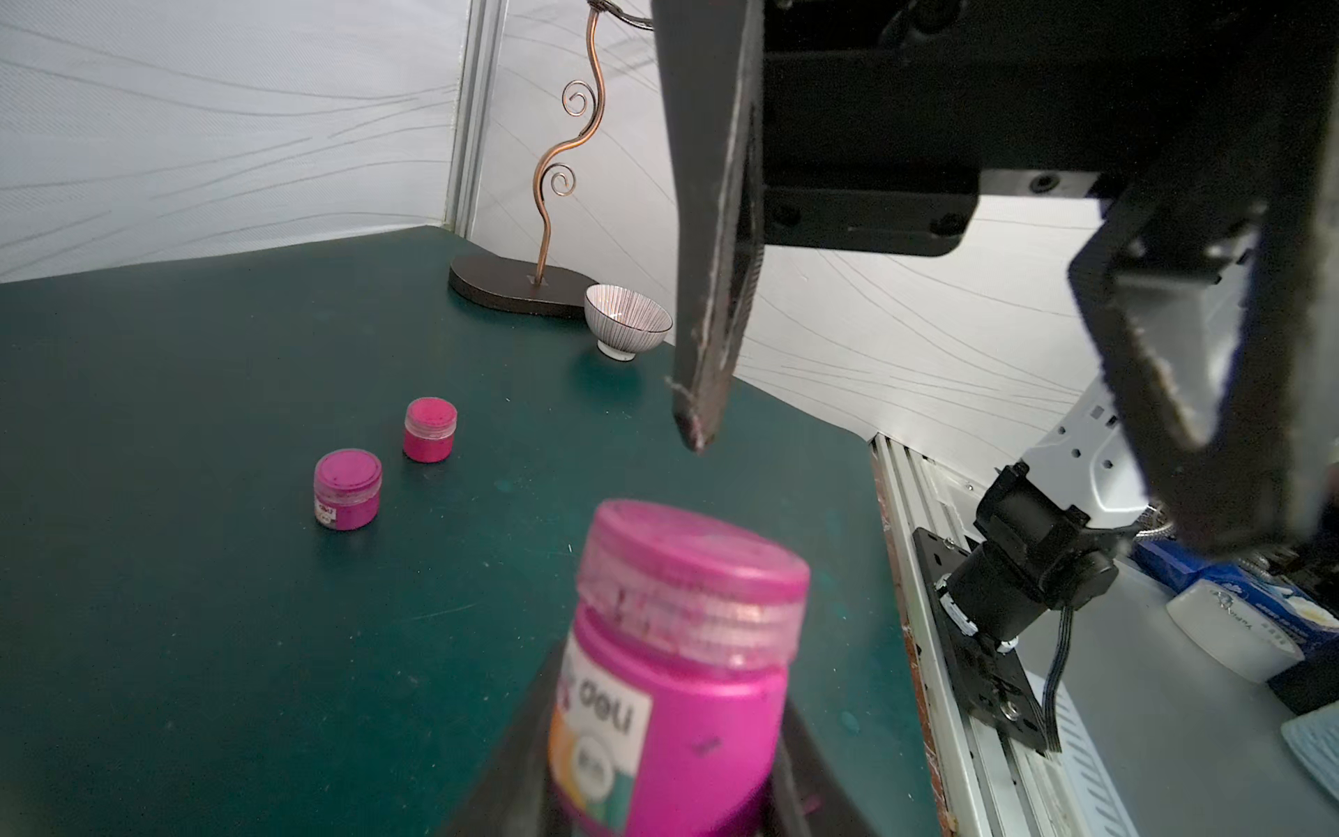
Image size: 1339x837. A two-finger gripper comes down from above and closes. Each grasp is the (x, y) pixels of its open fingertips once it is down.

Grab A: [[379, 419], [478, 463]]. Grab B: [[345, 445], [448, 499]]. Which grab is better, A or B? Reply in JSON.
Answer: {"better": "A", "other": "misses"}

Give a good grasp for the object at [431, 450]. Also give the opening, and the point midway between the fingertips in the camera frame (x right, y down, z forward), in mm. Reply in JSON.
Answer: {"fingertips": [[387, 438], [467, 445]], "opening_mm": 53, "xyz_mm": [-173, 26, 348]}

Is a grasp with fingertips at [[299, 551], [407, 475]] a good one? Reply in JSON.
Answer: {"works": true}

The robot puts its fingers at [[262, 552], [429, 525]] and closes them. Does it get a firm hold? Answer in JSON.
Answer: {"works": false, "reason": "slips"}

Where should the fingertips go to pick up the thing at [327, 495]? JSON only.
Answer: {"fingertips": [[292, 506], [399, 499]]}

